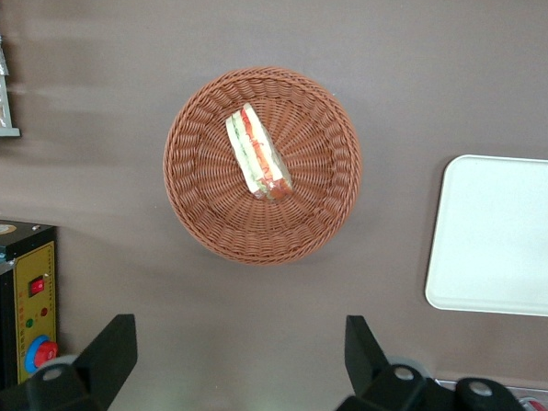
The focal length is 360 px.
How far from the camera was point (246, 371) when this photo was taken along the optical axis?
65.7 centimetres

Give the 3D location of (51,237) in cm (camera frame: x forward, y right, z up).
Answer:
(59.1, -37.4, -5.4)

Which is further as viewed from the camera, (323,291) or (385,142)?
(323,291)

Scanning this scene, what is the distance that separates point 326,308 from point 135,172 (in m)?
0.402

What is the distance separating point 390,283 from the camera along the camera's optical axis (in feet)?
2.026

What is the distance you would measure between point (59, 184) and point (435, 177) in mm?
624

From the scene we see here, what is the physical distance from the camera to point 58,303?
63.5cm

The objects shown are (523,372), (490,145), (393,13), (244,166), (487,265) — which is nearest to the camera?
(244,166)

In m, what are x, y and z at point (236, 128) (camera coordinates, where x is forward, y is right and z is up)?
(0.517, -0.054, 0.112)

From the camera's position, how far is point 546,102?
0.554 m

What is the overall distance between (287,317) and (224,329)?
0.115m

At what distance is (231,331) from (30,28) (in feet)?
1.940

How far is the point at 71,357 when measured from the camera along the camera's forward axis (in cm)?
65.7

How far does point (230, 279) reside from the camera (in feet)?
2.039

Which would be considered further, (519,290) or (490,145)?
(519,290)

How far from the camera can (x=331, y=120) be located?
0.526 m

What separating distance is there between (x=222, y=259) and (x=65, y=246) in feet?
0.907

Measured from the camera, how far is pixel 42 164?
0.587 m

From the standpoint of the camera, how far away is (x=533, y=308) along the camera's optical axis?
2.034 ft

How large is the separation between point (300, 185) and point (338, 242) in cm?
12.0

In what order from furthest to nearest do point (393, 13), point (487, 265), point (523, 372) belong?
point (523, 372)
point (487, 265)
point (393, 13)

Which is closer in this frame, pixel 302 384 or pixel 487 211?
pixel 487 211

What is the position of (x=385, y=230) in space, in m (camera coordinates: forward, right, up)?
(0.599, 0.187, -0.042)
